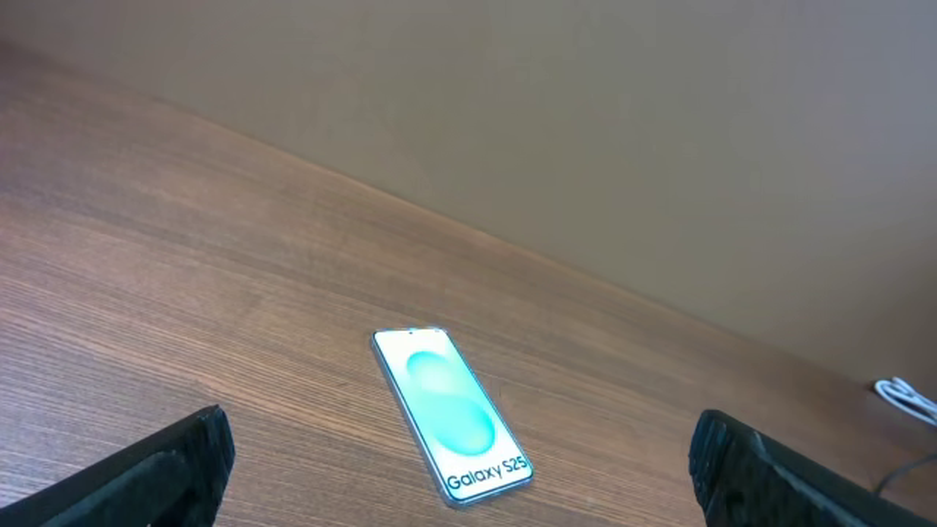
* **gripper move toward the phone:** 1 mm right, 179 mm down and 162 mm forward
